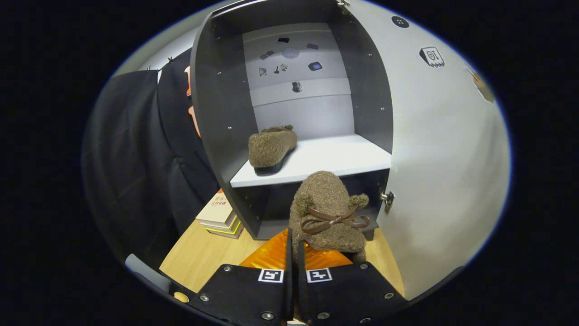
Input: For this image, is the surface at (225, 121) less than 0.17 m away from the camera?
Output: No
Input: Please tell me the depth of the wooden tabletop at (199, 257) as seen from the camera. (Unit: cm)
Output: Around 37.2 cm
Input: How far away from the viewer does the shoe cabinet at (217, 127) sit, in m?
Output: Around 0.256 m
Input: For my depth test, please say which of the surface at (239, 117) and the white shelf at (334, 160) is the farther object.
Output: The surface at (239, 117)
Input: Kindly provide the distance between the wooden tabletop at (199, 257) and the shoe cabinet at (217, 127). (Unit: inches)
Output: Around 21.1 in
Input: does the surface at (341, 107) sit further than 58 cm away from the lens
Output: No
